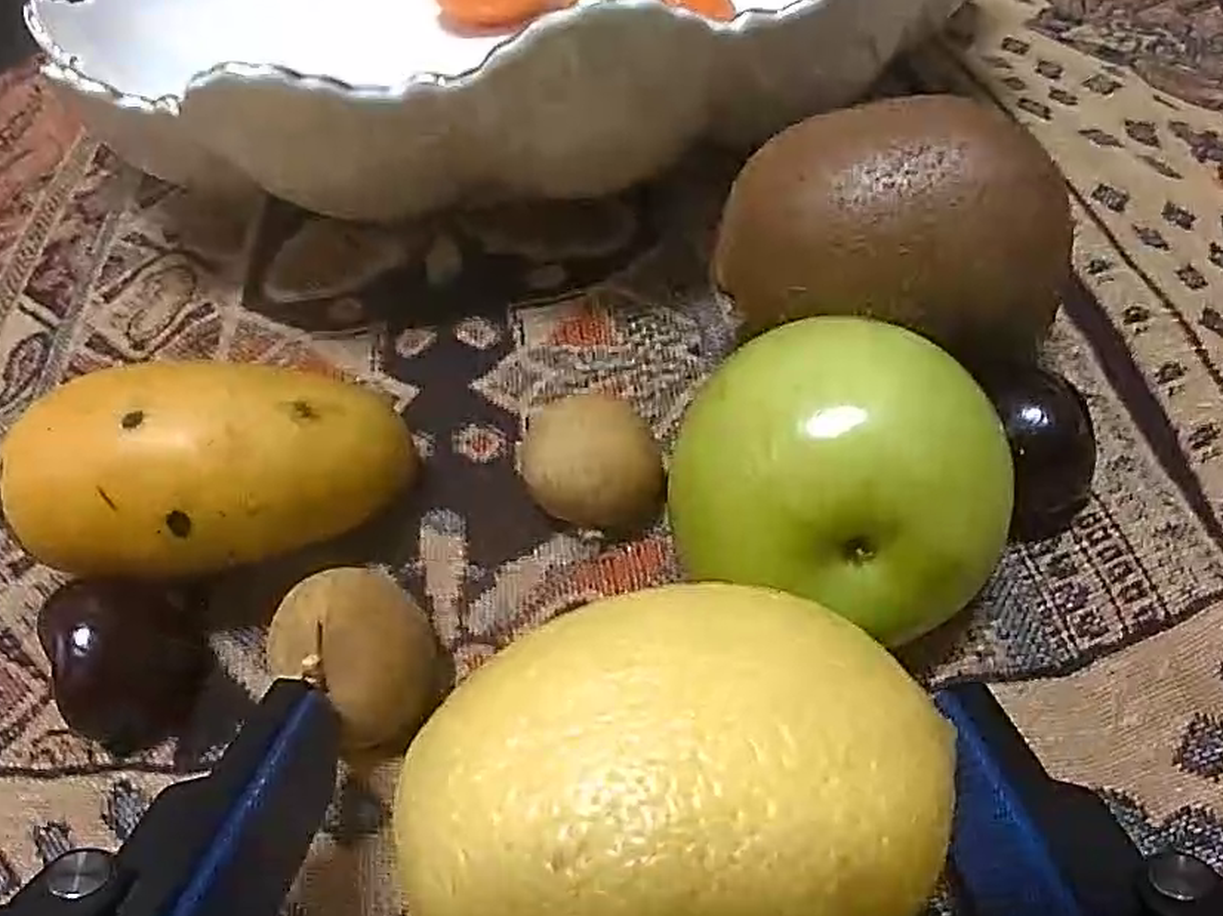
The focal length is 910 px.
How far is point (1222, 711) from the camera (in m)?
0.111
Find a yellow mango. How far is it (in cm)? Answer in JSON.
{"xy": [203, 465], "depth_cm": 12.3}
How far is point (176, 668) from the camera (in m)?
0.132
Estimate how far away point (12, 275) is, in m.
0.220
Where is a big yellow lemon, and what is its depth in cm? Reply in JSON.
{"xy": [677, 824], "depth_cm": 7.1}
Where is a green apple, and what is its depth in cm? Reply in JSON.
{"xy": [843, 477], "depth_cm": 10.7}
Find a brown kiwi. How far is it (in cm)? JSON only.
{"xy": [895, 210], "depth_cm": 13.2}
